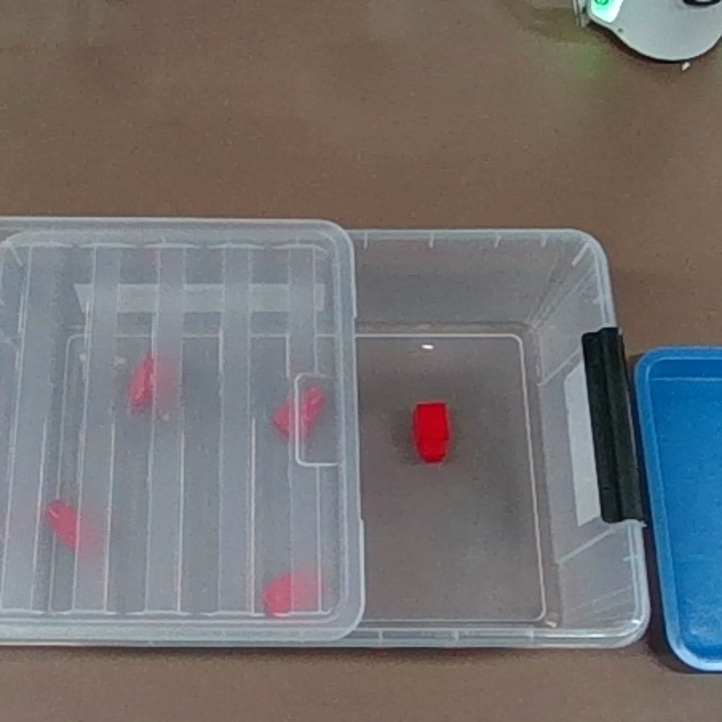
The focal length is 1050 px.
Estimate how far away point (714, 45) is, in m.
1.28
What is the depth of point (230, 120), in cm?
125.6
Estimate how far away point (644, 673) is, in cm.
103.4
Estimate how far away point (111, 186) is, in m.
1.24
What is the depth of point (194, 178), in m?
1.24
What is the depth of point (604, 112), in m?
1.26
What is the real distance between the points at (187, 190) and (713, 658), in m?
0.75
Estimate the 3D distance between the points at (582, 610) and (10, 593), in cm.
56.4
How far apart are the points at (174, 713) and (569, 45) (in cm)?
92.0
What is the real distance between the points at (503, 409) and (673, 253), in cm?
28.2
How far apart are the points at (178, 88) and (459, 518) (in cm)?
60.8
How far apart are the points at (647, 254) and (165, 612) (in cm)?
70.9
